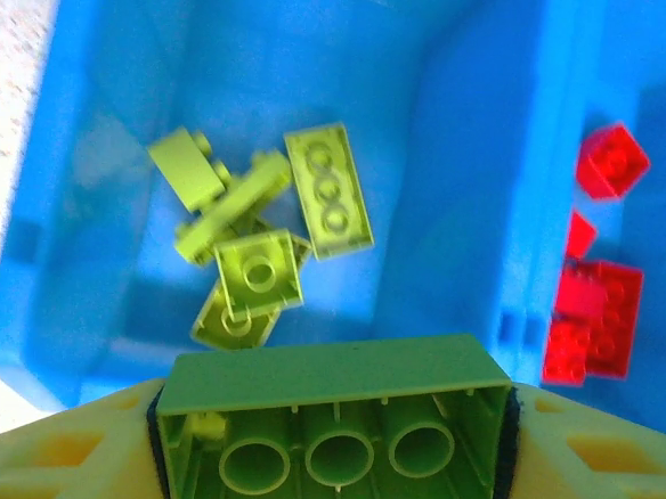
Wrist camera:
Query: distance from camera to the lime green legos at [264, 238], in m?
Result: 0.185 m from the camera.
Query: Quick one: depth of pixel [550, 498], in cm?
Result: It's about 6.2 cm away.
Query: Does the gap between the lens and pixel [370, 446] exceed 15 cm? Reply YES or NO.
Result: NO
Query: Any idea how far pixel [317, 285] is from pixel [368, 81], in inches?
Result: Just about 4.5 in.
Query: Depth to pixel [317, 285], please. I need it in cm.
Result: 23.8 cm or so.
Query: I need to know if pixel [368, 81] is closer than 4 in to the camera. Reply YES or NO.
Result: NO
